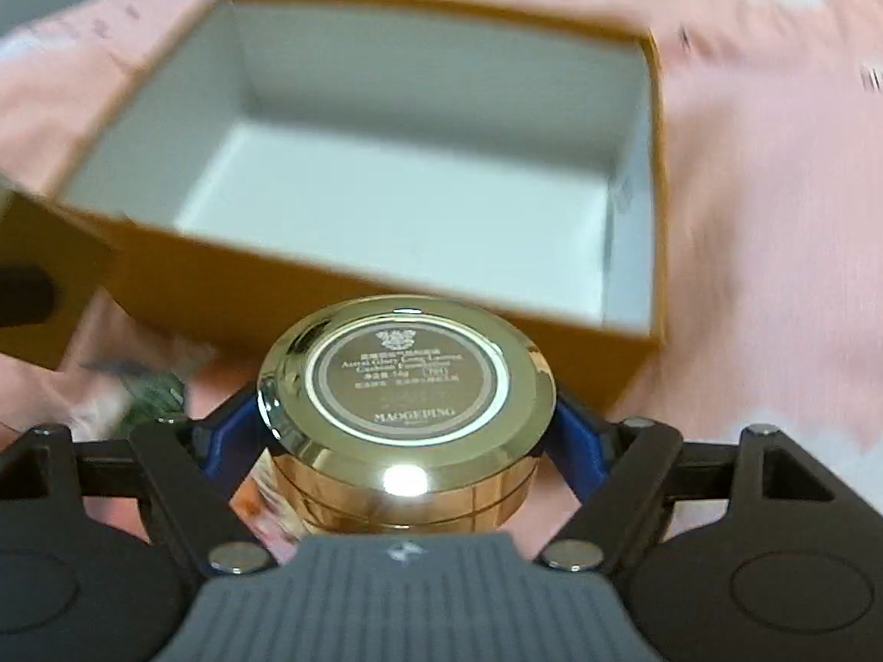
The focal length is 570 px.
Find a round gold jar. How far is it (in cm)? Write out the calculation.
Position in the image: (406, 415)
Edge pixels: (261, 413), (553, 413)
Size in the image = 553 - 261 = 292 px
Physical size ≈ 6.1 cm
Distance from the camera = focal length · physical size / size in the image = 570 · 6.1 / 292 = 11.9 cm
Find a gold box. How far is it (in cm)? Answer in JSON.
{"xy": [52, 250], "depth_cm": 16.7}
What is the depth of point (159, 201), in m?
0.353
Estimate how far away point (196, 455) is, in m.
0.094
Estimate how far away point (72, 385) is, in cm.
30.4
